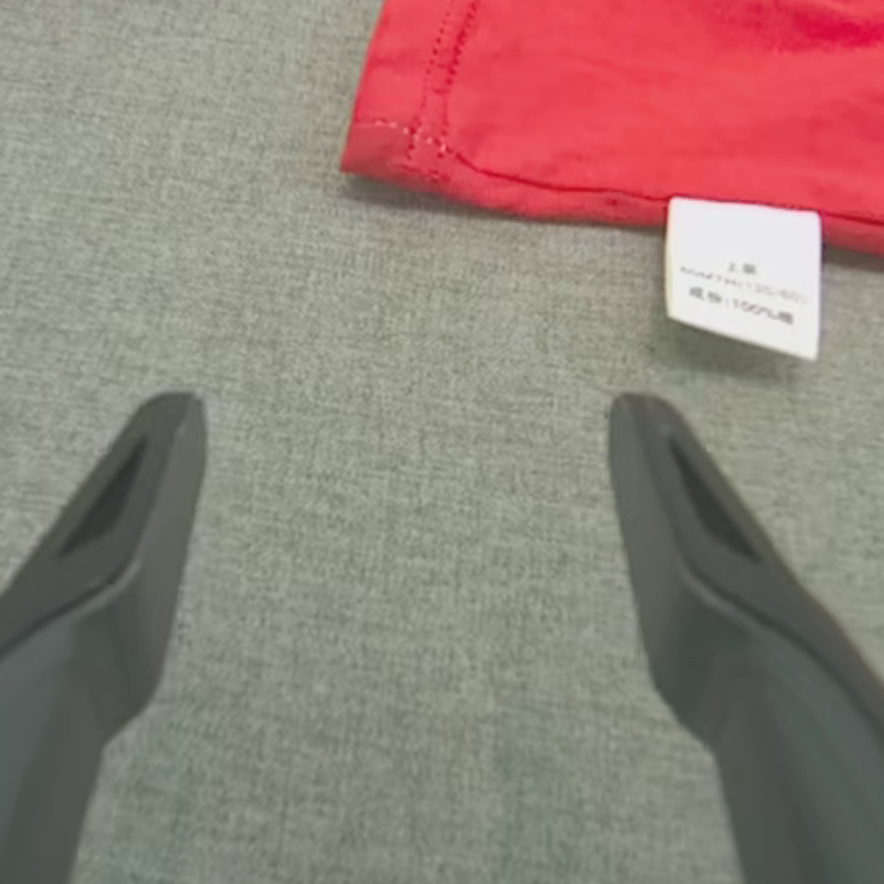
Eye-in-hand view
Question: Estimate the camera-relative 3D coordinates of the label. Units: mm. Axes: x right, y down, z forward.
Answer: [64, -16, 171]

